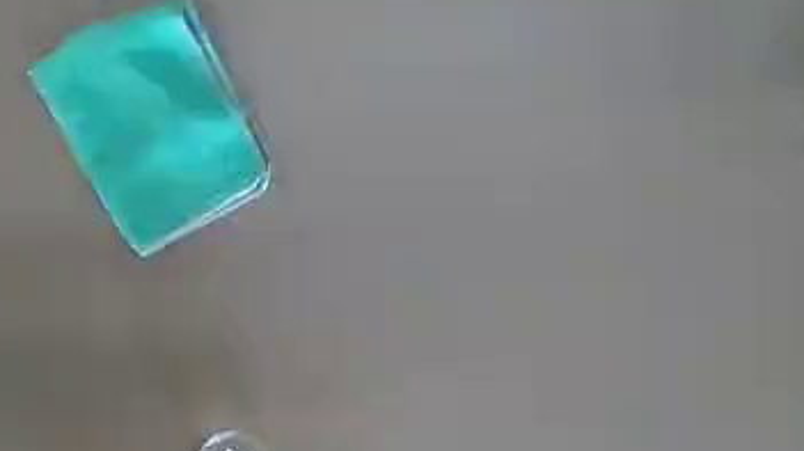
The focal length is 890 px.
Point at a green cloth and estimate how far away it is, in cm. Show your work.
Pixel: (150, 129)
Edges: (101, 22), (209, 221)
Apparent size = sqrt((209 - 101)**2 + (221 - 22)**2) = 226 px
Physical size ~ 14.8 cm
Depth = focal length * physical size / apparent size = 890 * 14.8 / 226 = 58.3 cm
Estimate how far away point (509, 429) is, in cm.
64.5
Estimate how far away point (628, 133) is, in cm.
61.3
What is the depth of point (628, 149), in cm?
61.4
